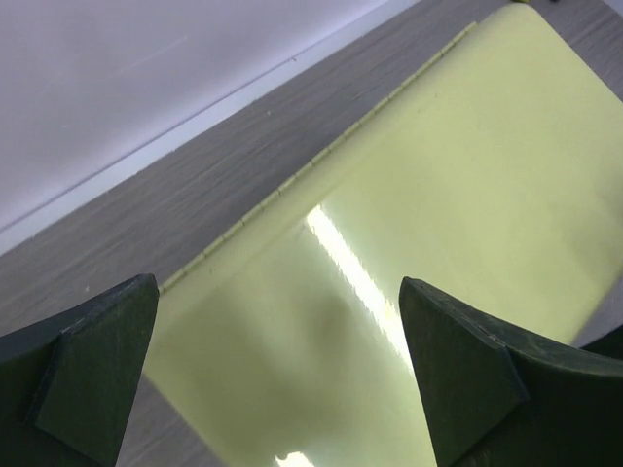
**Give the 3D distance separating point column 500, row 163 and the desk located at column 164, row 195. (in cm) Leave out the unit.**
29.5

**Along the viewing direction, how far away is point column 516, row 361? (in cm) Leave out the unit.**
8.0

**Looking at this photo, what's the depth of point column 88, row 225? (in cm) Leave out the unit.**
37.3

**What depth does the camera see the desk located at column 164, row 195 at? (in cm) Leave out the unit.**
39.3

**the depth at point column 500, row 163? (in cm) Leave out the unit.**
21.2

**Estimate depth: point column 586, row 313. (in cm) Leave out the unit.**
20.0

